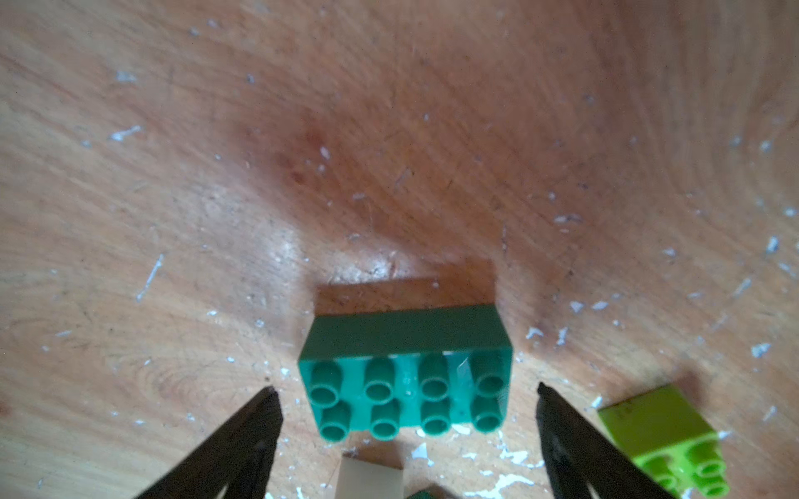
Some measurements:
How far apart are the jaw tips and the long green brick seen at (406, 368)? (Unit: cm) 1.8 cm
